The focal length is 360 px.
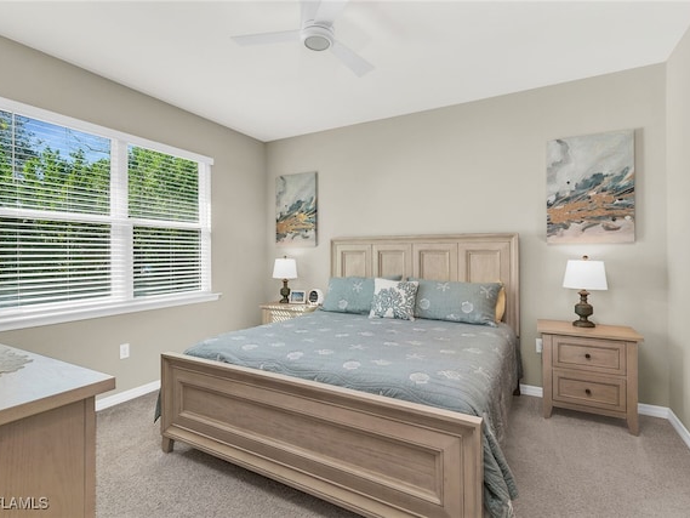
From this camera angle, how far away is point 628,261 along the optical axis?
9.21 feet

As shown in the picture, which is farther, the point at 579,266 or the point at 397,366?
the point at 579,266

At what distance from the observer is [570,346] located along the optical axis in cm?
258

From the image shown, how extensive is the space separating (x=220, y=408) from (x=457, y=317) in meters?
1.87

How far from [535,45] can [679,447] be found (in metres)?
2.80

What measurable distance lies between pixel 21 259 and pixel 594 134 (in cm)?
443

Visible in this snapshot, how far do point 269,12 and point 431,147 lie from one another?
6.44 ft

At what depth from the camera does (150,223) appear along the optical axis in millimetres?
3422

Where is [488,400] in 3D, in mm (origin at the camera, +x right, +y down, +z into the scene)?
(656, 649, 1652)

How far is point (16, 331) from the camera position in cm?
252

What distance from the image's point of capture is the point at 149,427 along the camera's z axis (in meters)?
2.63

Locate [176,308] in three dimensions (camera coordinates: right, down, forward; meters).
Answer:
(-1.66, 0.49, 3.63)

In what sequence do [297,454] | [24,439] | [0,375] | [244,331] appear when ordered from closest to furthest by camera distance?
[24,439] < [0,375] < [297,454] < [244,331]

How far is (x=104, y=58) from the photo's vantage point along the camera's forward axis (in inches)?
107

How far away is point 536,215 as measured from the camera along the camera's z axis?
3.13m

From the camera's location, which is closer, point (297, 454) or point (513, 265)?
point (297, 454)

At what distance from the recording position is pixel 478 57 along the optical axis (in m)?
2.65

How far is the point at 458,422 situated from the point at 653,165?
273 cm

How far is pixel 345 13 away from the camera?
2217mm

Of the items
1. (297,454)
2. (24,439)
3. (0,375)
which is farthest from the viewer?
(297,454)

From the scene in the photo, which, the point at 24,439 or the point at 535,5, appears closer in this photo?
the point at 24,439

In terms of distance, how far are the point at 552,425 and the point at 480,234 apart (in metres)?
1.61

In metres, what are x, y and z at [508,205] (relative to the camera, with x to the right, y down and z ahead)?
(1.48, -0.48, 3.26)
